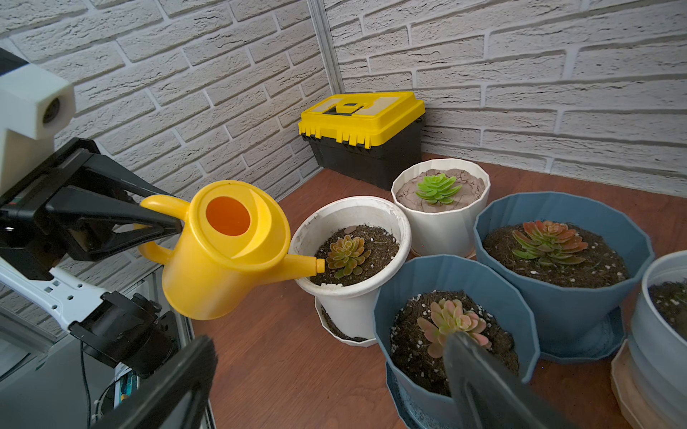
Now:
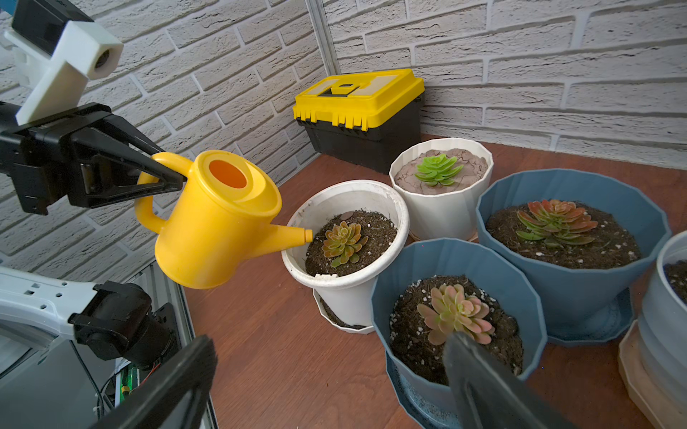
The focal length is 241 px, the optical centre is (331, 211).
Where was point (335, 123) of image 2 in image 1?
[339, 140]
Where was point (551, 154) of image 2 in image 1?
[546, 176]
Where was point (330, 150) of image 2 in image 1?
[333, 165]
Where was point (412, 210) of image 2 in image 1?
[413, 226]
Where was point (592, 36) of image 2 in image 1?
[581, 68]
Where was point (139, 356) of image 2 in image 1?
[140, 363]
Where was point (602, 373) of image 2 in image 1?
[596, 390]
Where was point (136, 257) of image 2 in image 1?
[139, 265]
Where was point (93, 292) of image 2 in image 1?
[100, 300]
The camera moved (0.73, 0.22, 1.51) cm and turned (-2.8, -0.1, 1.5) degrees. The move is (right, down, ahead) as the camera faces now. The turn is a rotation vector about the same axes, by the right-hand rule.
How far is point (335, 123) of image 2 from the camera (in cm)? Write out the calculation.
In image 1: (339, 140)
Lens distortion: small
With the camera's turn undone = (339, 140) rotated by (2.8, 0.1, -1.5) degrees = (338, 127)
Shift in y = 127 - 123 = 4 px, too small to triangulate
Depth: about 61.3 cm
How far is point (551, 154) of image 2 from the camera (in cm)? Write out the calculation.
In image 1: (546, 176)
Lens distortion: small
With the camera's turn undone = (546, 176) rotated by (2.8, 0.1, -1.5) degrees = (548, 158)
Shift in y = 158 - 154 = 4 px, too small to triangulate
Depth: about 48.0 cm
